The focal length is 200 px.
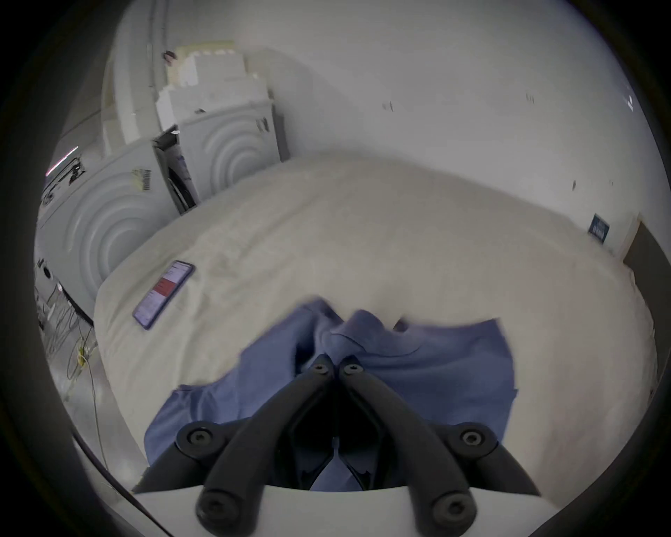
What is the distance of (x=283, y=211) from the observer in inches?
17.65

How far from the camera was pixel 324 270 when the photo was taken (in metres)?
0.304

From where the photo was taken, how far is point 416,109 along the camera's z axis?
63.3 centimetres

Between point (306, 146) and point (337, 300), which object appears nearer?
point (337, 300)

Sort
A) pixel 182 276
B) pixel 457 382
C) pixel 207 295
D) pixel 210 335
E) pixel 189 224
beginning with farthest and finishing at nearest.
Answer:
1. pixel 189 224
2. pixel 182 276
3. pixel 207 295
4. pixel 210 335
5. pixel 457 382

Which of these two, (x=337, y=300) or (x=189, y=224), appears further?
(x=189, y=224)

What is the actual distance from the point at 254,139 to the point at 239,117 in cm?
14.7

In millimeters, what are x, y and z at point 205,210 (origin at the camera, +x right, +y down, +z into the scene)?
(-403, -179, 508)

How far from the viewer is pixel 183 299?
0.275 metres

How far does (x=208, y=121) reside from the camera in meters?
0.543

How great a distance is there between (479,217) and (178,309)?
26.91 inches

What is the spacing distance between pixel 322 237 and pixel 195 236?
0.329 meters

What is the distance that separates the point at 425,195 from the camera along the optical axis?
0.492 m

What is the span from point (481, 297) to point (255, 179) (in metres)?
0.762

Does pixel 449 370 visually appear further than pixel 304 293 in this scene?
No

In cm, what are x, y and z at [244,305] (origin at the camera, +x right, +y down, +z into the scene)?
(-13.4, 5.2, 26.5)

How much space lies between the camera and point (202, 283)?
0.299m

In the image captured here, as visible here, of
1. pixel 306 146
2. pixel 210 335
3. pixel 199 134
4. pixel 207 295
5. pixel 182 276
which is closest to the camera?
pixel 210 335

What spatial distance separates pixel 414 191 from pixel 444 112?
503mm

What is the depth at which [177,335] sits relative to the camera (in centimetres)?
22.8

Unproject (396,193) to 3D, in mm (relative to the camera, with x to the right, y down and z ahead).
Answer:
(164, -207, 500)

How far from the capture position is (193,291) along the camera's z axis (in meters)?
0.288

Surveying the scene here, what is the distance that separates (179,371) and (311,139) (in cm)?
117.1
